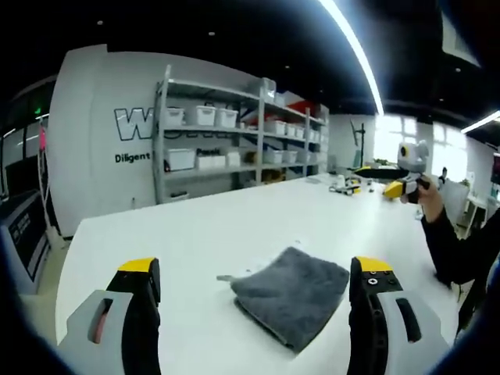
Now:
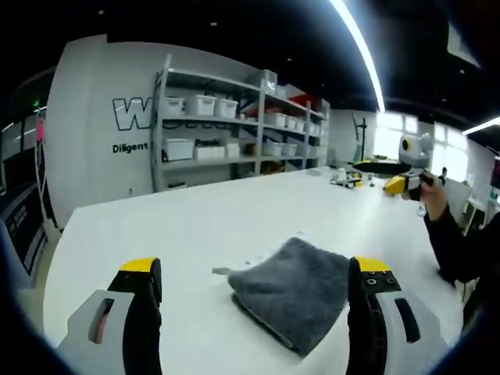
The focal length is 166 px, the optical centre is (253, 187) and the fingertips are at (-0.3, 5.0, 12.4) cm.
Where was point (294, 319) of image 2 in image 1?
[288, 319]
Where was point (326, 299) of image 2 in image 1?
[316, 302]
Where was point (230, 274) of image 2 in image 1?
[233, 281]
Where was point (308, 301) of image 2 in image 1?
[301, 303]
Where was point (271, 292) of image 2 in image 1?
[268, 296]
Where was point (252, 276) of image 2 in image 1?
[252, 282]
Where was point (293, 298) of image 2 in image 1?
[287, 301]
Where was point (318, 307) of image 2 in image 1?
[309, 309]
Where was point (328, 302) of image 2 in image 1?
[318, 305]
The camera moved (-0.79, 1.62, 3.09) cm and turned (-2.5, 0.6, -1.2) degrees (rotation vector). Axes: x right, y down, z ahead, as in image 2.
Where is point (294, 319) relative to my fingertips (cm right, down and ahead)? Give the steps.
Same point in image 1: (288, 319)
Lens distortion: too large to triangulate
Depth by eye: about 16.5 cm
Right of the camera: about 5.5 cm
Down from the camera: about 17.7 cm
From the fingertips = (right, down, depth) - fingertips = (5.5, 17.7, 16.5) - (-0.3, 5.0, 12.4) = (5.8, 12.7, 4.1) cm
Is that point where the fingertips would close? no
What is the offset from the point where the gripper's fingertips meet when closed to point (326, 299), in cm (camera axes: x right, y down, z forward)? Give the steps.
Same point in image 1: (316, 302)
Lens distortion: too large to triangulate
Depth by eye: about 19.5 cm
Right of the camera: about 11.3 cm
Down from the camera: about 17.4 cm
From the fingertips = (right, down, depth) - fingertips = (11.3, 17.4, 19.5) - (-0.3, 5.0, 12.4) = (11.6, 12.4, 7.1) cm
Is that point where the fingertips would close? no
